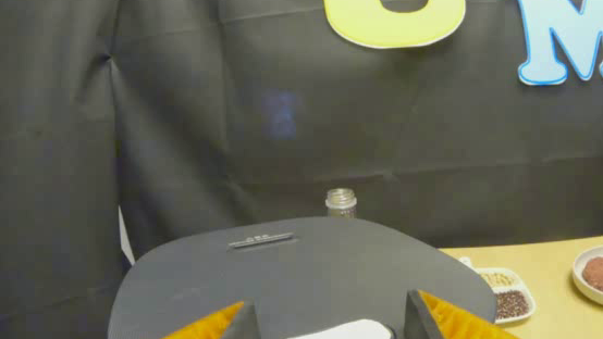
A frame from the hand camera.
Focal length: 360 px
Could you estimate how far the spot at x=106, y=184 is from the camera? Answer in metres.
I'd say 0.774 m.
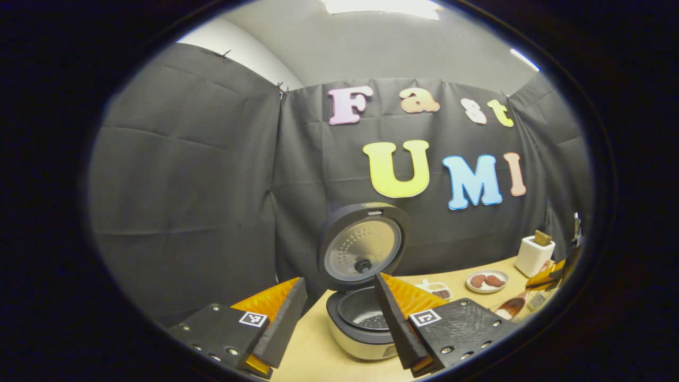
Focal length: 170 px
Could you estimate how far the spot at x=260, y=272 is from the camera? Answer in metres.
I'd say 0.730 m.
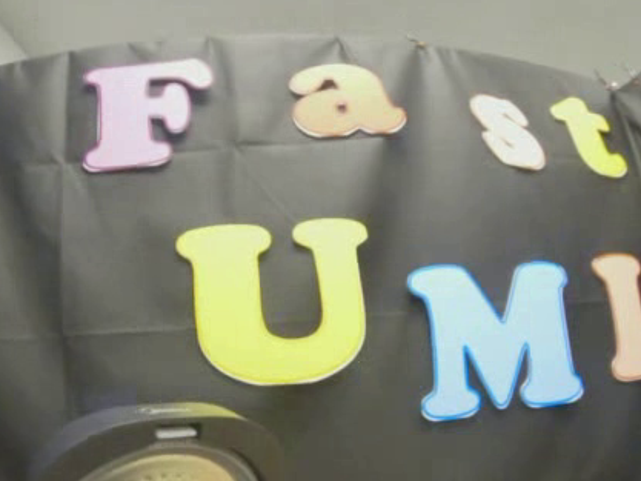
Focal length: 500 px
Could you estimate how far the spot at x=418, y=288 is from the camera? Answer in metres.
I'd say 0.957 m.
